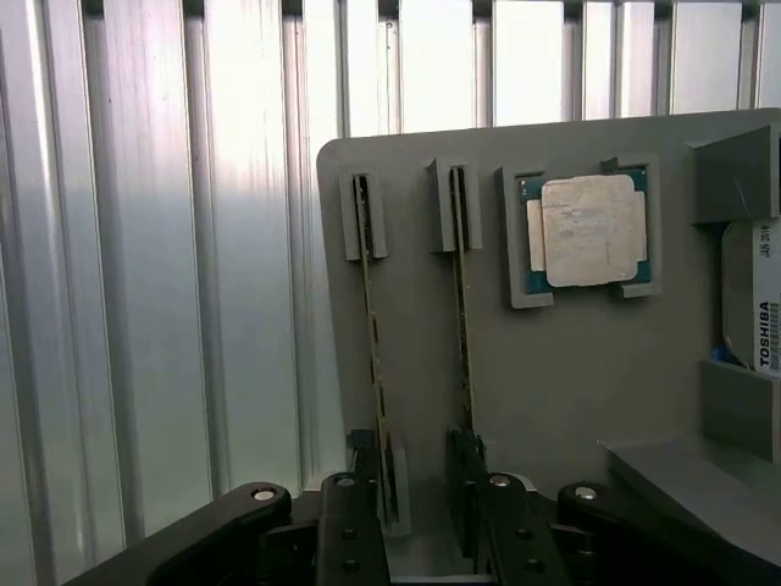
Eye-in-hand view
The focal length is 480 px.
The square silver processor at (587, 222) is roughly 4.8 cm across.
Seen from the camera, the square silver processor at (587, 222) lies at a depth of 19.1 cm.
